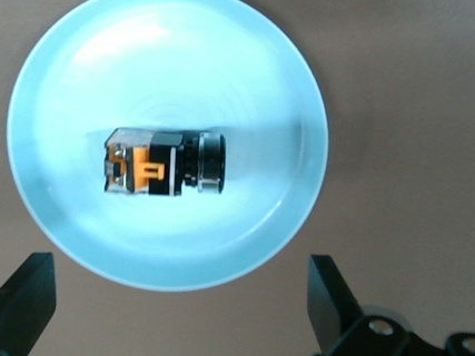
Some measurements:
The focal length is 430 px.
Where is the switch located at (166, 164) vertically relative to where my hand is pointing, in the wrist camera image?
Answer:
3.0 centimeters up
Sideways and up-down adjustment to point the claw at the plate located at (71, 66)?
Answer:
6.9 centimeters to the left, then 8.3 centimeters up
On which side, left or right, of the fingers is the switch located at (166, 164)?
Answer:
left
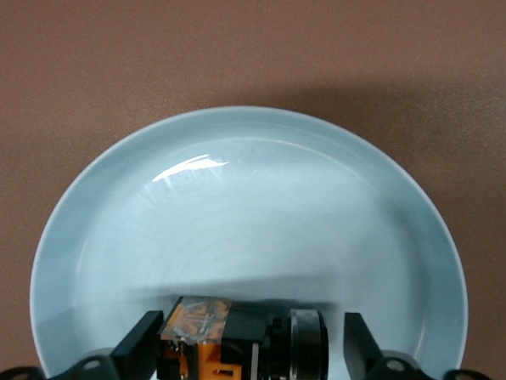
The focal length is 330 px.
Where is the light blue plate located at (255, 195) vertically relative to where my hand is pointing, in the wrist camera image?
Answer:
6.9 centimeters up
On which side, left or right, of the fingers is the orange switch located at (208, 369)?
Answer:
left
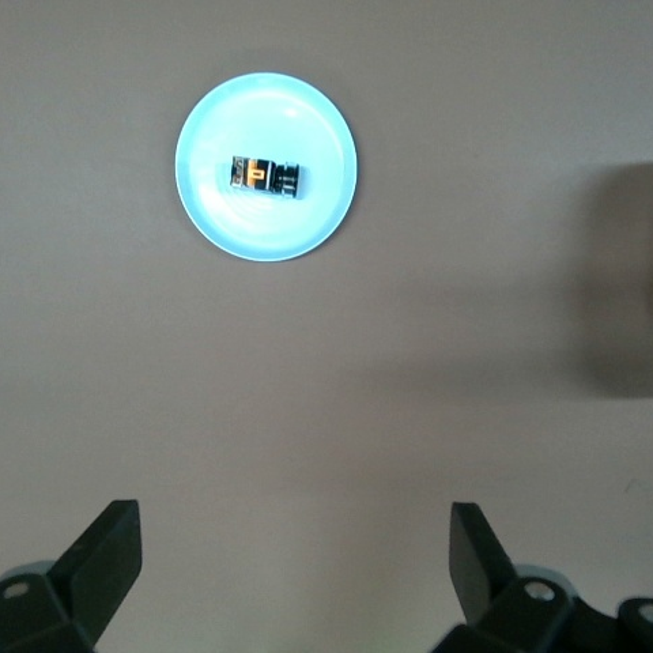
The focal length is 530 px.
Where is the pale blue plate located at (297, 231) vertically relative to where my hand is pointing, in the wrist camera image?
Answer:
13.3 centimeters up
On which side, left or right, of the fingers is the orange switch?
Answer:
left
